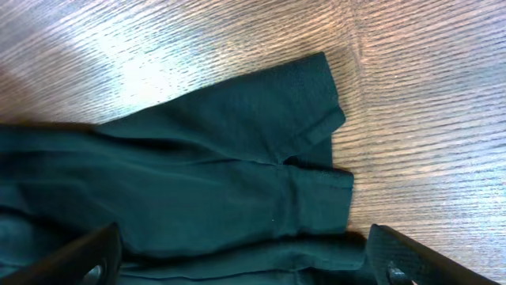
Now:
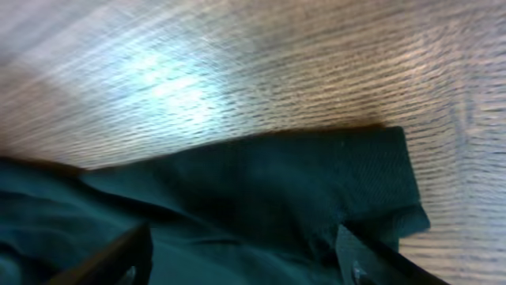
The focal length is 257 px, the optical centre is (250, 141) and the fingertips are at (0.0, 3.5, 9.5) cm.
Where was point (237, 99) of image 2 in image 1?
[220, 53]
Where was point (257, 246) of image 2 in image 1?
[239, 160]
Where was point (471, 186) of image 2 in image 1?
[367, 95]
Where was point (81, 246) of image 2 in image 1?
[91, 194]
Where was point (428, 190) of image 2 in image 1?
[344, 102]
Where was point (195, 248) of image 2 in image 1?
[193, 168]
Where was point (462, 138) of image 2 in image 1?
[358, 65]
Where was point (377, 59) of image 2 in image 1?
[307, 19]
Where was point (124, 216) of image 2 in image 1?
[134, 155]
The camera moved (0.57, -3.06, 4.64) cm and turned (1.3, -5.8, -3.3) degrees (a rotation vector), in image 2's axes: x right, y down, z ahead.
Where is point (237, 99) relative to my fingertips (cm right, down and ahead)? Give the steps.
In image 1: (220, 53)
Lens distortion: small
Without the rotation = (220, 53) rotated by (-1.3, 5.8, 3.3) degrees = (251, 59)
Shift in y = 59 - 99 = -40 px
Pixels from centre = 59 - 141 = -82 px
Depth = (focal length * move down - pixels from centre * move ahead) / shift = (257 * (-3.06) - (-82) * 4.64) / (-40) = (-786.42 - (-380.48)) / (-40) = -405.94 / (-40) = 10.1 cm
Right of the camera = (x - centre x) * depth / focal length = (237 - 250) * 10.1 / 257 = -0.5 cm
Down from the camera = (y - centre y) * depth / focal length = (99 - 141) * 10.1 / 257 = -1.7 cm
From the fingertips = (right, down, depth) - fingertips = (-0.5, -1.7, 10.1) - (0.0, 3.5, 9.5) = (-0.5, -5.2, 0.6) cm
If I closed now, would that point be between the fingertips? no
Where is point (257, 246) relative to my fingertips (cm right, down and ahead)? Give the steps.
In image 1: (239, 160)
Lens distortion: small
Without the rotation = (239, 160) rotated by (-1.3, 5.8, 3.3) degrees = (264, 166)
Shift in y = 166 - 246 = -80 px
Pixels from centre = 166 - 141 = 25 px
Depth = (focal length * move down - pixels from centre * move ahead) / shift = (257 * (-3.06) - 25 * 4.64) / (-80) = (-786.42 - 116) / (-80) = -902.42 / (-80) = 11.3 cm
Right of the camera = (x - centre x) * depth / focal length = (257 - 250) * 11.3 / 257 = 0.3 cm
Down from the camera = (y - centre y) * depth / focal length = (246 - 141) * 11.3 / 257 = 4.6 cm
From the fingertips = (right, down, depth) - fingertips = (0.3, 4.6, 11.3) - (0.0, 3.5, 9.5) = (0.3, 1.1, 1.8) cm
If I closed now, would that point be between the fingertips? maybe
